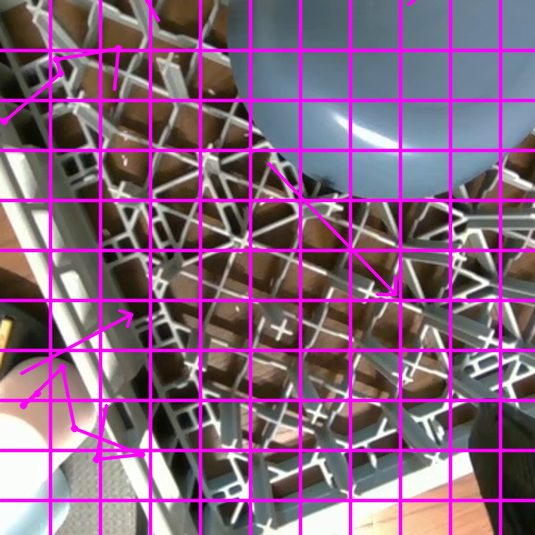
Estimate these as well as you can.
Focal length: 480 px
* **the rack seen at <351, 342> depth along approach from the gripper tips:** 23.5 cm
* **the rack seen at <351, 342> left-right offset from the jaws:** 9.3 cm to the right
